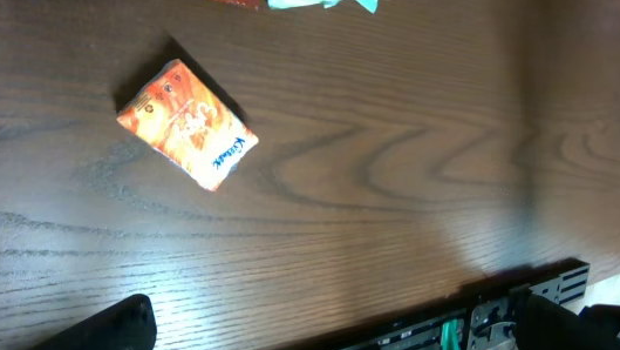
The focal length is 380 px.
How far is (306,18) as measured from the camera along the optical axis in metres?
0.305

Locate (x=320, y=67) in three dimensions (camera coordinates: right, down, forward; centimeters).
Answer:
(0.9, -8.9, 31.8)

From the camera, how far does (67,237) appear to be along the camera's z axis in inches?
9.88

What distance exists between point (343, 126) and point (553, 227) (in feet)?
1.359

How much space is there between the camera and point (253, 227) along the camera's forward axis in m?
0.312

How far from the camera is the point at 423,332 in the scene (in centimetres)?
41.5

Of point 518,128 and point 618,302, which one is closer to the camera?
point 518,128

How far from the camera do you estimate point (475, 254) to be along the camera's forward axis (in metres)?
0.462

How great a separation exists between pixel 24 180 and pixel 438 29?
1.184 feet

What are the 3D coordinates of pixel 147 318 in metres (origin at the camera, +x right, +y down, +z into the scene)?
(-0.040, 0.036, 0.096)

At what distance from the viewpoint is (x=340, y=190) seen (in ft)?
1.140

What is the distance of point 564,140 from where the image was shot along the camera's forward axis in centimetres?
52.0

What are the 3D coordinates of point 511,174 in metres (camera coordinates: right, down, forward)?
(0.259, -0.001, 0.471)

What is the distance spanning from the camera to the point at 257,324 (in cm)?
32.9

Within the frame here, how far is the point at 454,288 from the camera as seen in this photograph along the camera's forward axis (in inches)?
17.85

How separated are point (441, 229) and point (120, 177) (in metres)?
0.325

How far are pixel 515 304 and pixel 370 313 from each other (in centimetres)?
23.0

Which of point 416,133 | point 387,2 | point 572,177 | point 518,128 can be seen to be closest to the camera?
point 387,2

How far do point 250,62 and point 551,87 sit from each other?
41.3 centimetres

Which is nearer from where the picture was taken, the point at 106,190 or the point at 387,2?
the point at 106,190

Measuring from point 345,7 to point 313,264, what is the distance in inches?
8.86

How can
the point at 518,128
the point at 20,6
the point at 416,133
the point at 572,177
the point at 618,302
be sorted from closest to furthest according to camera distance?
the point at 20,6
the point at 416,133
the point at 518,128
the point at 572,177
the point at 618,302

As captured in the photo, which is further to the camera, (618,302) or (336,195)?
(618,302)
